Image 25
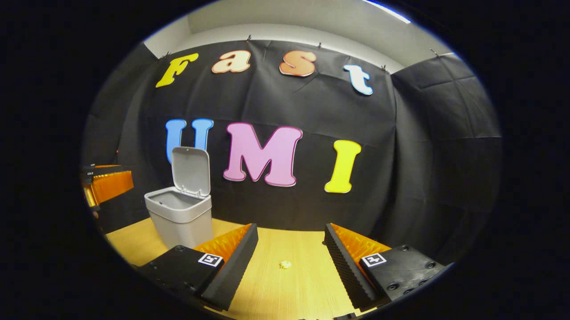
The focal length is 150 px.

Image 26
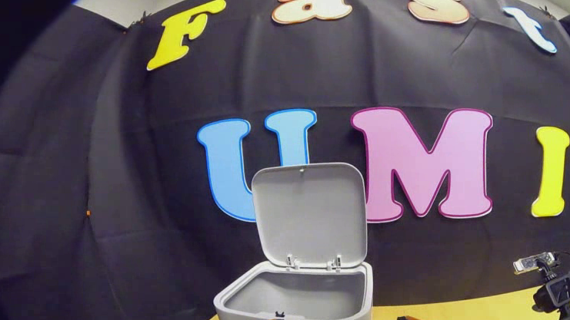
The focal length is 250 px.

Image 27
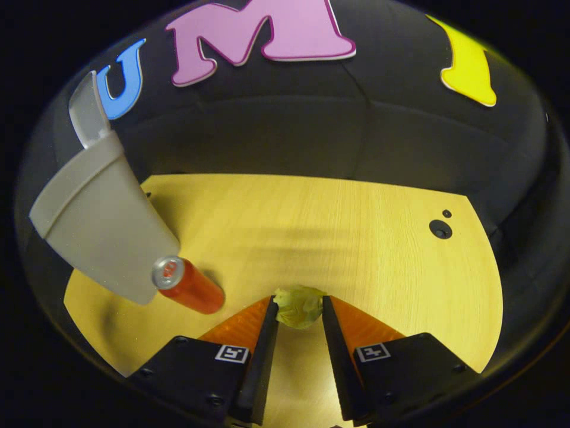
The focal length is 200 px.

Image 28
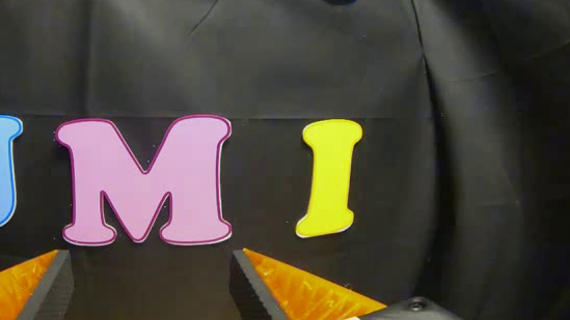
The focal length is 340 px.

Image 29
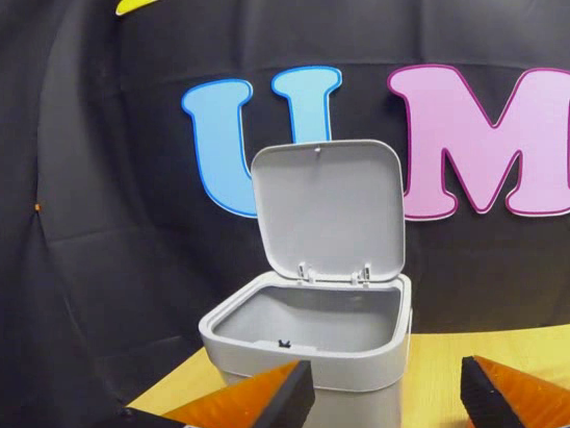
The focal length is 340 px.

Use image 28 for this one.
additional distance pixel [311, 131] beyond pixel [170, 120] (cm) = 14.0
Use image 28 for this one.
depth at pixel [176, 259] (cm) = 68.8
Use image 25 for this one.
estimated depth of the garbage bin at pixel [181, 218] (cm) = 29.5
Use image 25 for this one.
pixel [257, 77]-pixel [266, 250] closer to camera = pixel [266, 250]
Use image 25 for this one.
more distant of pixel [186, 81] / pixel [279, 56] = pixel [279, 56]
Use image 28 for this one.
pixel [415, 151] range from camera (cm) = 95.4
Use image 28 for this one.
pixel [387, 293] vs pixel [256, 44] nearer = pixel [256, 44]
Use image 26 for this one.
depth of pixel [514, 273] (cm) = 41.9
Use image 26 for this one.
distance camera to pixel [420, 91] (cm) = 51.6
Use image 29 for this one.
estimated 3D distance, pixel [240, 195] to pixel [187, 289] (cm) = 37.6
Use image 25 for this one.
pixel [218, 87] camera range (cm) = 60.5
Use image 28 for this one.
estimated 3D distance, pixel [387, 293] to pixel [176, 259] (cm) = 69.5
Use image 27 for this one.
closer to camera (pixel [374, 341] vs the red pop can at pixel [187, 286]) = pixel [374, 341]
